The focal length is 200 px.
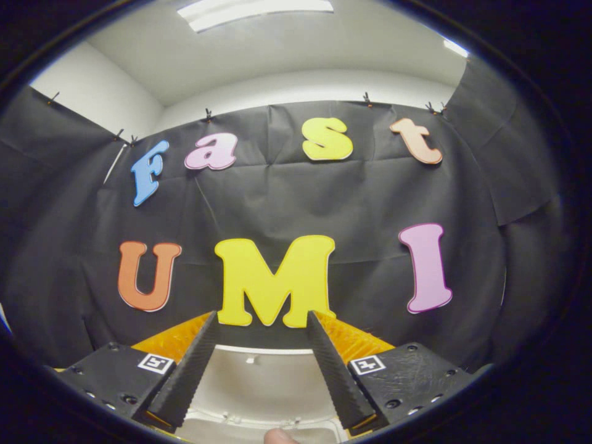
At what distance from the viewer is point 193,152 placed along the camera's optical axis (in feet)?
2.343

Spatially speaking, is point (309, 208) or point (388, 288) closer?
point (388, 288)

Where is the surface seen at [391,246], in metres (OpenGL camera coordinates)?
(0.282, -0.077, -0.521)

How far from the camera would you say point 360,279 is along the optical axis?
1.631 ft

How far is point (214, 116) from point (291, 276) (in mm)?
921

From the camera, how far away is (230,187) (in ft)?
2.048

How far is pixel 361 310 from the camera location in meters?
0.463

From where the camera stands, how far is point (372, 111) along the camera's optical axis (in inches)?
27.47

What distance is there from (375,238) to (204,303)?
1.813 ft

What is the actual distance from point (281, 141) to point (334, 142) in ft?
0.659

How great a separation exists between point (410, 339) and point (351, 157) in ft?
2.315

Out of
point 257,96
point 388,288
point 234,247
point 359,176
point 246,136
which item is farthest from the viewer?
point 257,96

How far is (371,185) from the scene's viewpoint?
0.601 m

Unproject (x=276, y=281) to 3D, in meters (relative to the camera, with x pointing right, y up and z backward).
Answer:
(-0.050, -0.185, -0.510)

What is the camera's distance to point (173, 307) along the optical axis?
0.476 meters

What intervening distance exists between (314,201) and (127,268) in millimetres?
729

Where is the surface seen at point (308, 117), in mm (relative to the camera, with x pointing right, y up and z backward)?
(71, 503, -721)

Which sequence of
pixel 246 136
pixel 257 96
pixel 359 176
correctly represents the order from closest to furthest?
pixel 359 176 < pixel 246 136 < pixel 257 96

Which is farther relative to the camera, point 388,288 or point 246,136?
point 246,136

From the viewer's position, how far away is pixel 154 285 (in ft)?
1.621

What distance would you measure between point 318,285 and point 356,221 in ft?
0.768

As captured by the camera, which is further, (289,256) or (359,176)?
(359,176)

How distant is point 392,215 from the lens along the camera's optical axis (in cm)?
55.7
